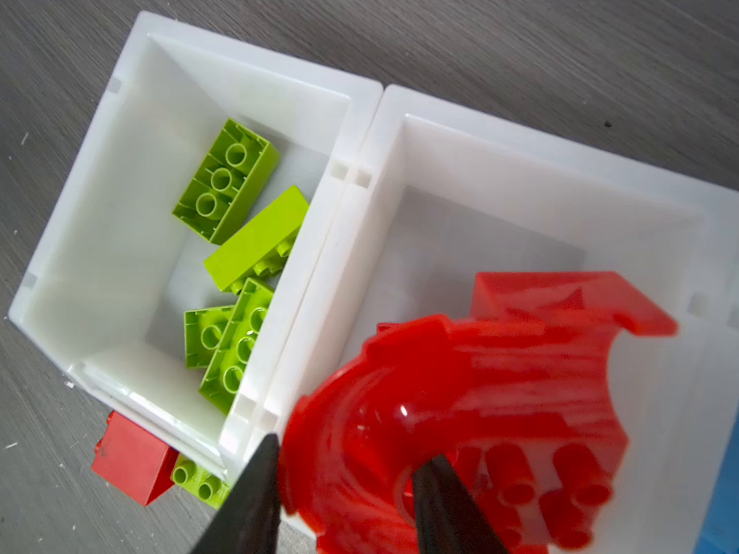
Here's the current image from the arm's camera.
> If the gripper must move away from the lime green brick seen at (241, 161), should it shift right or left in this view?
right
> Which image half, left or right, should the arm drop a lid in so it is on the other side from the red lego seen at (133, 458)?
right
